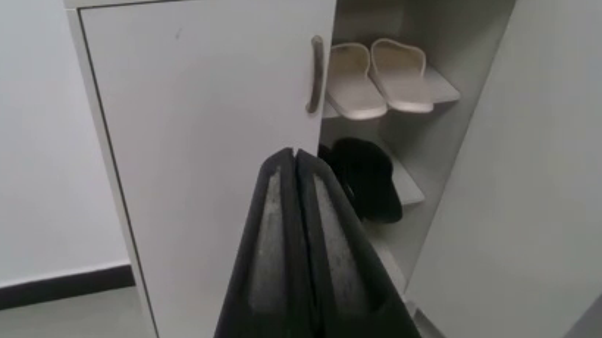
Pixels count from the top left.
[request] Pixel (428, 109) is how far from the camera? Roughly is fine.
[reply] Roughly 63 cm from the viewpoint.
[request] Need depth of pixel (100, 313) from the camera. Roughly is fine.
[reply] 94 cm from the camera.
[request] Please estimate how far pixel (119, 284) lies from pixel (15, 168). Roughly is fine.
[reply] They're about 35 cm apart.
[request] Which is farther out, pixel (15, 168) or pixel (156, 262)?
[reply] That would be pixel (15, 168).
[request] Could you estimate how far pixel (150, 202) is from the camera? Roughly is fine.
[reply] That's 53 cm.
[request] Depth reading at pixel (119, 284)? Roughly is fine.
[reply] Roughly 98 cm from the viewpoint.
[request] Calculate the distance from pixel (428, 109) to pixel (156, 262). Roughly is fine.
[reply] Around 40 cm, point to point.
[request] How far does pixel (590, 143) lie from the point of view of this shot? Roughly is fine.
[reply] Maybe 60 cm.
